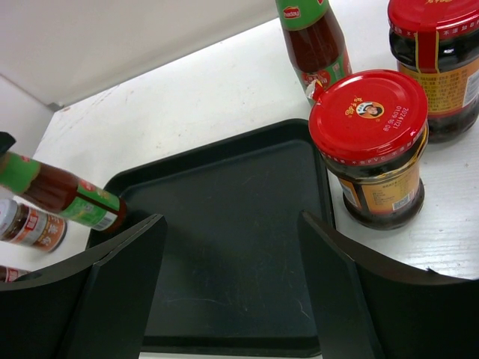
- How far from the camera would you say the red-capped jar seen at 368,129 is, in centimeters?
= 16.5
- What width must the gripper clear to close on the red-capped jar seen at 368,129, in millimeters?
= 60
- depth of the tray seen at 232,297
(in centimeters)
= 30.0
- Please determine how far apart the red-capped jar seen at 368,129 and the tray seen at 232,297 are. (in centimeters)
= 21.5
